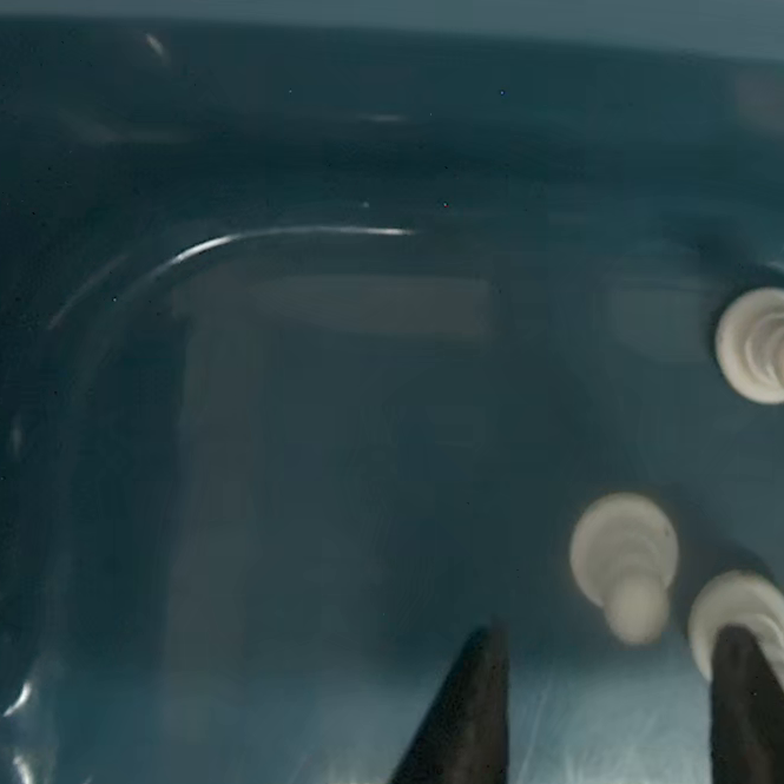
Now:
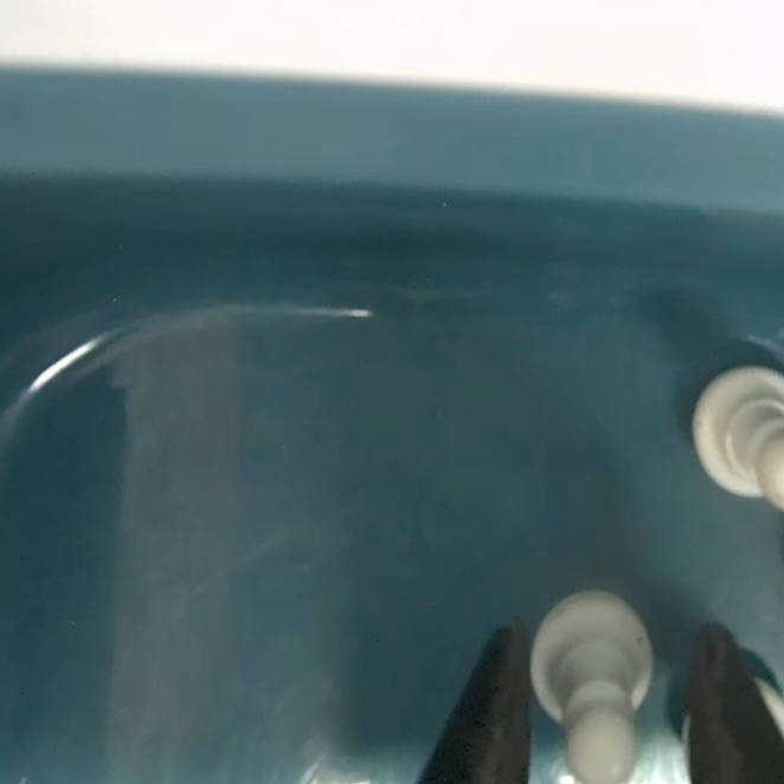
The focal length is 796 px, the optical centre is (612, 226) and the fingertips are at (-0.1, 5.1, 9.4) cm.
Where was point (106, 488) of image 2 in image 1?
[187, 392]
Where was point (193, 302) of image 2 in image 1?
[268, 220]
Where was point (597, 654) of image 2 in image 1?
[630, 538]
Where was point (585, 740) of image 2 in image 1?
[626, 607]
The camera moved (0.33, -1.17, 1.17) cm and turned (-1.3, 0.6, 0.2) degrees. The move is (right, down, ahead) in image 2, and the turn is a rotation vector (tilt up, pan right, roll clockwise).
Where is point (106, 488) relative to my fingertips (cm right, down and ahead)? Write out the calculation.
In image 1: (187, 392)
Lens distortion: small
Without the rotation = (187, 392) rotated by (1.3, -0.6, -0.2) degrees = (179, 376)
Shift in y = 376 − 488 = -112 px
Pixels from centre = 376 − 226 = 150 px
Depth = (focal length × move down − pixels from centre × move ahead) ÷ shift = (796 × (-1.17) − 150 × 1.17) ÷ (-112) = (-931.32 − 175.5) ÷ (-112) = -1106.82 ÷ (-112) = 9.9 cm
Right of the camera ≈ -6.3 cm
Down from the camera ≈ 3.1 cm
Offset = (right, down, depth) − fingertips = (-6.3, 3.1, 9.9) − (-0.1, 5.1, 9.4) = (-6.2, -2.0, 0.5) cm
Between the fingers? no
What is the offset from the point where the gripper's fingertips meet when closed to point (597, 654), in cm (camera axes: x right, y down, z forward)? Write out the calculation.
In image 1: (630, 538)
Lens distortion: small
Without the rotation = (630, 538) rotated by (1.3, -0.6, -0.2) degrees = (623, 517)
Shift in y = 517 − 654 = -137 px
Pixels from centre = 517 − 226 = 291 px
Depth = (focal length × move down − pixels from centre × move ahead) ÷ shift = (796 × (-1.17) − 291 × 1.17) ÷ (-137) = (-931.32 − 340.47) ÷ (-137) = -1271.79 ÷ (-137) = 9.3 cm
Right of the camera ≈ -0.2 cm
Down from the camera ≈ 4.7 cm
Offset = (right, down, depth) − fingertips = (-0.2, 4.7, 9.3) − (-0.1, 5.1, 9.4) = (-0.1, -0.4, -0.1) cm
Between the fingers? yes
